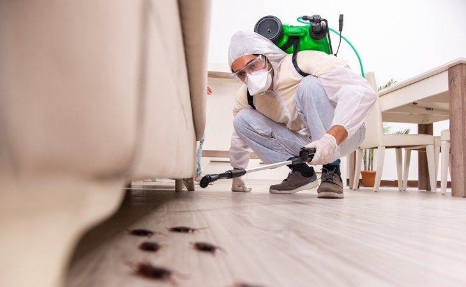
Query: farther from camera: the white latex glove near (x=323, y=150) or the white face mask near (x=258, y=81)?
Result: white face mask
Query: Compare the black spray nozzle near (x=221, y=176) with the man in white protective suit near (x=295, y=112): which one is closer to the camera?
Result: black spray nozzle
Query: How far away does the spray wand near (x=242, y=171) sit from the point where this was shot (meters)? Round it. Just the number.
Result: 2.5
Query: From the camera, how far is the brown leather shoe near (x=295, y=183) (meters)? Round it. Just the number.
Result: 2.9
